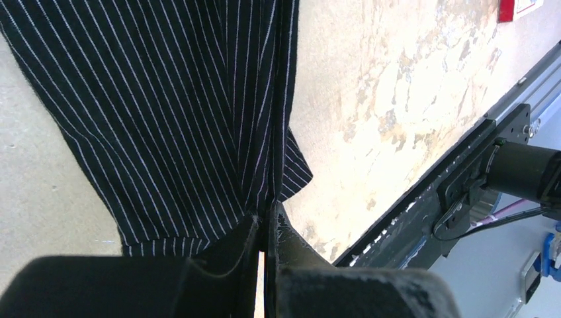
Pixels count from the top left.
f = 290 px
**Question:** Which of point (478,108) and point (34,224) is at the greater distance from the camera?
**Answer:** For point (478,108) versus point (34,224), the deeper object is point (478,108).

**Question:** How far off is point (69,119) from whoever took this picture?
**Answer:** The distance between the lens and point (69,119) is 12.6 centimetres.

**Question:** I want to know how far point (22,99) is from the camera.
**Answer:** Point (22,99) sits 11.8 centimetres from the camera.

